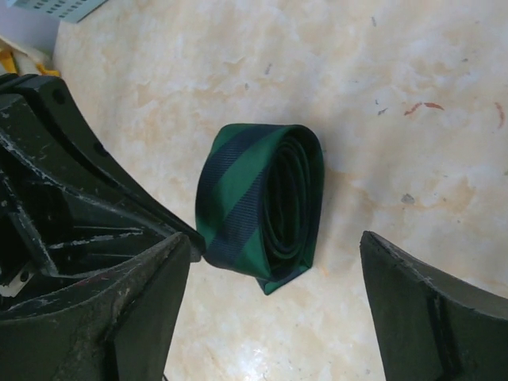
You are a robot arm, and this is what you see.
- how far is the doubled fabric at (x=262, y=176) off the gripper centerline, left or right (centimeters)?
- Left: 0.8 cm.
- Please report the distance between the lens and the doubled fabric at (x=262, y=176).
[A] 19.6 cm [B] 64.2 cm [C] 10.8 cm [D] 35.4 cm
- [A] 19.6 cm
